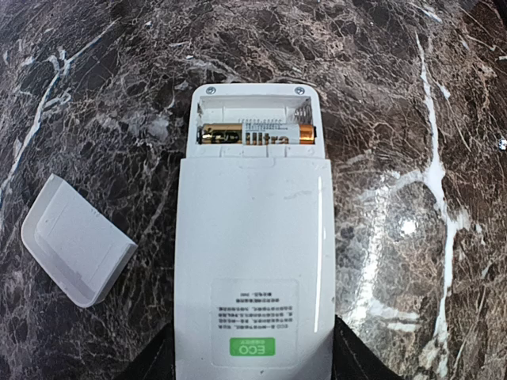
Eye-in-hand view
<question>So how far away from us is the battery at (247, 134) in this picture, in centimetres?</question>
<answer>Looks like 10.0 centimetres.</answer>
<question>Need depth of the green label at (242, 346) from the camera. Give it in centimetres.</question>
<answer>The green label at (242, 346) sits about 7.9 centimetres away.</answer>
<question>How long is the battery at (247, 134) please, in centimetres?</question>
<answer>Looks like 4.4 centimetres.</answer>
